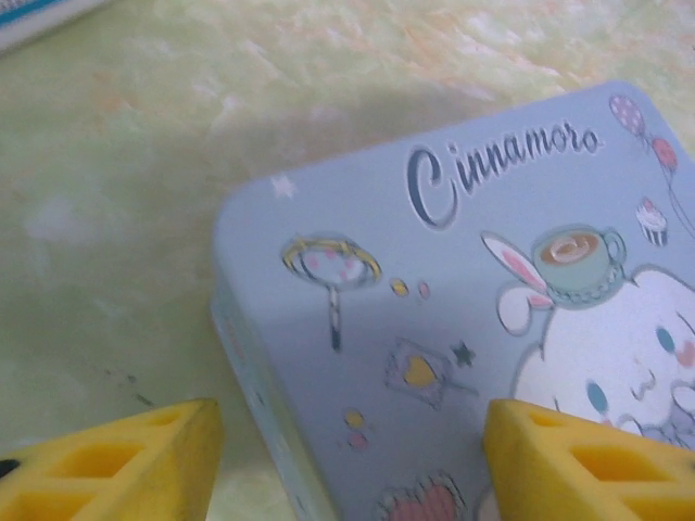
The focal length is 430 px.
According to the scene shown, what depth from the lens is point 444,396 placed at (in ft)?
0.30

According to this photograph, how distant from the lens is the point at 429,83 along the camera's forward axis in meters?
0.24

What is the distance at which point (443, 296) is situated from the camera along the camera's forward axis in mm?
99

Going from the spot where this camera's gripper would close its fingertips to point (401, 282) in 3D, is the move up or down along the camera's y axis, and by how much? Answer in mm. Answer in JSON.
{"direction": "up", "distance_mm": 25}

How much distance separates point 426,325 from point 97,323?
112 millimetres

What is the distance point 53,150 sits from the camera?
0.16 meters

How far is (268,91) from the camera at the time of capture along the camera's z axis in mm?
197

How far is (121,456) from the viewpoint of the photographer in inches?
2.79

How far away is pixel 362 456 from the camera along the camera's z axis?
82mm

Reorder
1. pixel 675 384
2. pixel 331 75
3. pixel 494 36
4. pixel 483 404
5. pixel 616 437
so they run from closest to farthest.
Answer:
pixel 616 437
pixel 483 404
pixel 675 384
pixel 331 75
pixel 494 36

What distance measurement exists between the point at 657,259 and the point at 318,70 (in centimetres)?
16.7

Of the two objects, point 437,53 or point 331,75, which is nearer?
point 331,75

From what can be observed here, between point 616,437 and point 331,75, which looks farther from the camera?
point 331,75

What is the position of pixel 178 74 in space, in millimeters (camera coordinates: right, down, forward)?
(-74, -81, 185)

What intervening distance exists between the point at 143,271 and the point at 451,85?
19.0 centimetres

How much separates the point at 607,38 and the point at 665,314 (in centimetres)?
28.4

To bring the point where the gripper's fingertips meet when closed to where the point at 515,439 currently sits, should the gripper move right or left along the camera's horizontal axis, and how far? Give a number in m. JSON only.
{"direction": "right", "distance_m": 0.030}

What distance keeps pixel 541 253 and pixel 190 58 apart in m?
0.17

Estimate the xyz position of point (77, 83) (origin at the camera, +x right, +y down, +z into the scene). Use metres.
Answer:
(-0.107, -0.070, 0.168)

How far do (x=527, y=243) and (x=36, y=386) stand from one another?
5.95 inches

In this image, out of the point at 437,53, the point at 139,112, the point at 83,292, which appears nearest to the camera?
the point at 83,292

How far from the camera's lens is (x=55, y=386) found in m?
0.13

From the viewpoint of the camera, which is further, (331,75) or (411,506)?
(331,75)

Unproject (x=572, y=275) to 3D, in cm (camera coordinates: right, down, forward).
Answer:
(6.2, 0.4, 11.7)

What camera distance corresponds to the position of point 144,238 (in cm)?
15.6

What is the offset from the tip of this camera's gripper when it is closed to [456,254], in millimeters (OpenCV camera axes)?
(25, -31, 8)

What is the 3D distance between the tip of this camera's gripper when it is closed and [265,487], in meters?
0.07
